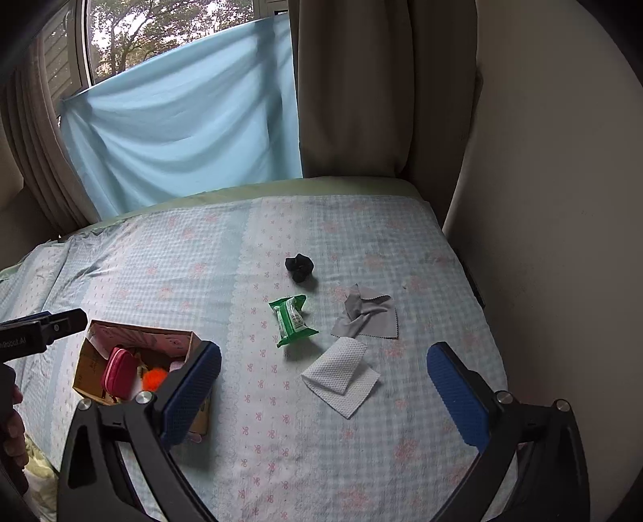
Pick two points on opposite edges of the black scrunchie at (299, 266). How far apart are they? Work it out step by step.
True size ≈ 5.5 cm
Edges: (295, 256), (306, 280)
Size in the image = √((306 − 295)² + (280 − 256)²) = 26 px
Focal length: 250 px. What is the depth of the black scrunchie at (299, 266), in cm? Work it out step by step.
Depth = focal length × true size ÷ size in the image = 250 × 5.5 ÷ 26 = 52.9 cm
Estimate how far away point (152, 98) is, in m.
0.631
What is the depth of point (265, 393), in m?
0.388
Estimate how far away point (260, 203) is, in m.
0.711
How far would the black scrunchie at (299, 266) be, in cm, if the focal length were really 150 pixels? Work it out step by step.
Depth = focal length × true size ÷ size in the image = 150 × 5.5 ÷ 26 = 31.7 cm
